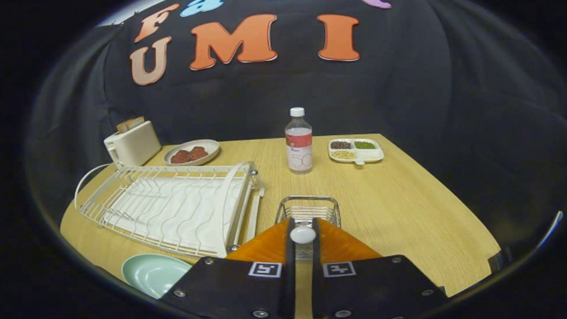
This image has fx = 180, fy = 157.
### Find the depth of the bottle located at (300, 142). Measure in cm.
39.1

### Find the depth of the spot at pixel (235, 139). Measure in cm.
66.9

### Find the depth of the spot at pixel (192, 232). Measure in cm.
26.9

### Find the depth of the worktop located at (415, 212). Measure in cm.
27.0

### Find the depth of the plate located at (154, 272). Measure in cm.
17.5

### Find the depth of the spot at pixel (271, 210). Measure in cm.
31.9

